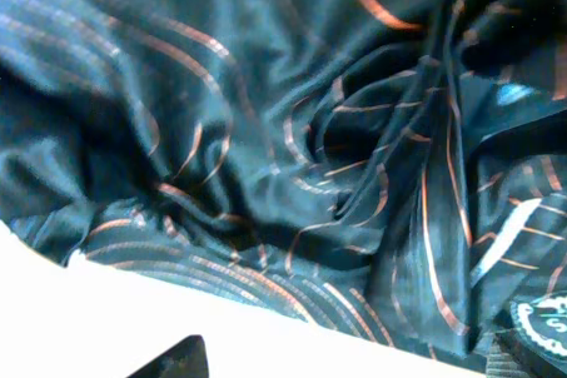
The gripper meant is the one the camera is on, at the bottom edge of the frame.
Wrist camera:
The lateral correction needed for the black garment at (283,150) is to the left.
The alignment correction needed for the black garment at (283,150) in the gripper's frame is 0.9 inches to the left and 1.2 inches up.
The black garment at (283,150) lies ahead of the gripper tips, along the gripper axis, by 2.9 inches.
